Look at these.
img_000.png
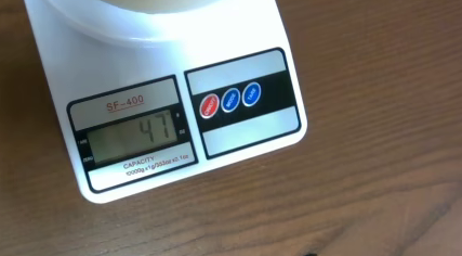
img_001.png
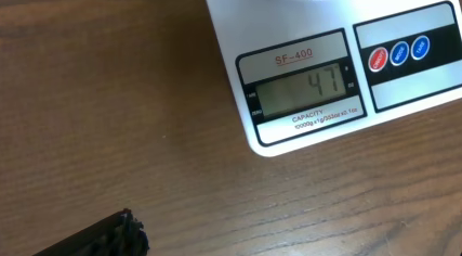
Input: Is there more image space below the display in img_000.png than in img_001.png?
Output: no
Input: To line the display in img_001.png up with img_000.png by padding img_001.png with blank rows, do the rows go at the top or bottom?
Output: top
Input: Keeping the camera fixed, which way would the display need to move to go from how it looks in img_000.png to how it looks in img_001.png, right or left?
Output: right
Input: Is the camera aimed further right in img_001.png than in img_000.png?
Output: no
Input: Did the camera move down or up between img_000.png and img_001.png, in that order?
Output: down
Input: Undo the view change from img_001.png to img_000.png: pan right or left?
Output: left
